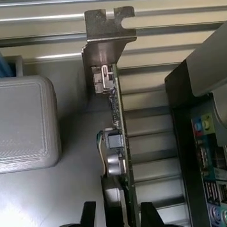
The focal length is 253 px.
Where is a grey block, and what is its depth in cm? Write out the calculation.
Location: (8, 123)
Edges: (2, 79), (11, 172)
Span in pixels = √((11 − 2)² + (172 − 79)²) = 93 px
Real span ≈ 2.7 cm
Depth = focal length × real span ÷ span in pixels = 253 × 2.7 ÷ 93 = 7.3 cm
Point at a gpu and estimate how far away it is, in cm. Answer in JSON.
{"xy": [118, 114], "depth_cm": 13.3}
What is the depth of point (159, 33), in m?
0.246
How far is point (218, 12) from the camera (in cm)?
25.9
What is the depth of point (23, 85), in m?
0.073
